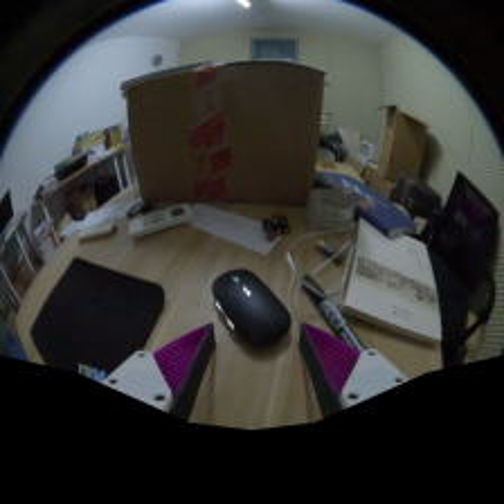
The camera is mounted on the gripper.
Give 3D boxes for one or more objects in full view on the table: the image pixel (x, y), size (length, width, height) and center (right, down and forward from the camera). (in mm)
black computer mouse: [248, 307], [87, 52, 34], [-3, 61, 200] mm

